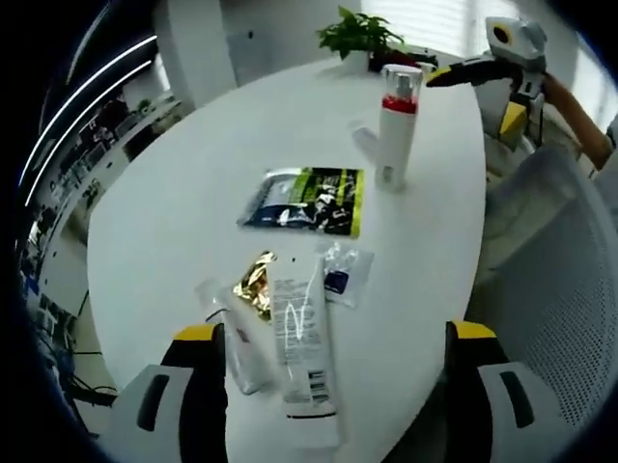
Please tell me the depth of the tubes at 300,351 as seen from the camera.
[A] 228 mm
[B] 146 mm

B

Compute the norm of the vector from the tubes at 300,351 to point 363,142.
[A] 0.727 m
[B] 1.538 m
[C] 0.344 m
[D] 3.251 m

C

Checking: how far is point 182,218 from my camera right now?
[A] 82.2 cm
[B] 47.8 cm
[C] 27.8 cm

C

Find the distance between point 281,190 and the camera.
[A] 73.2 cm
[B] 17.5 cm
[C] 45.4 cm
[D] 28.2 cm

D

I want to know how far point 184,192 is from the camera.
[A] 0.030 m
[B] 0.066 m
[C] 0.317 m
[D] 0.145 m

C

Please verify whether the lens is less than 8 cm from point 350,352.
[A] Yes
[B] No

B

